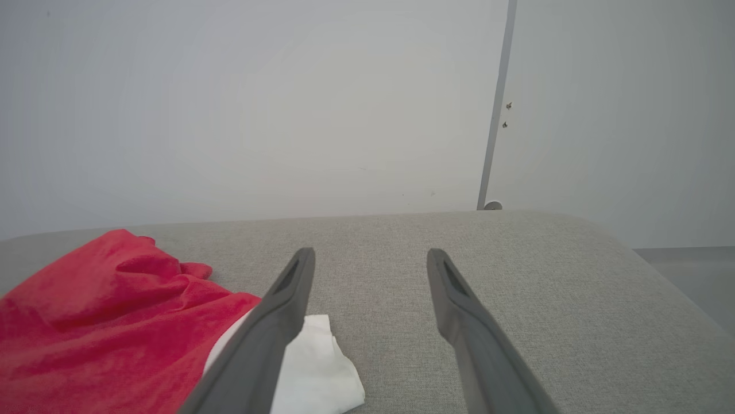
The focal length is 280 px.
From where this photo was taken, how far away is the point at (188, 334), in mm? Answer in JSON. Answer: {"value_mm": 227}
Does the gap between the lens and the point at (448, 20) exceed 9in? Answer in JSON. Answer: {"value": true}
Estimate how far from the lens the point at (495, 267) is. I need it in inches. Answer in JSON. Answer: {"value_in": 12.8}
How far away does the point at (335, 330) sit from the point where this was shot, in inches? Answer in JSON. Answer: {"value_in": 10.1}
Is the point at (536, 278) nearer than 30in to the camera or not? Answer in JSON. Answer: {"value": true}
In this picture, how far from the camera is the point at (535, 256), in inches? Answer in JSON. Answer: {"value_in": 13.5}
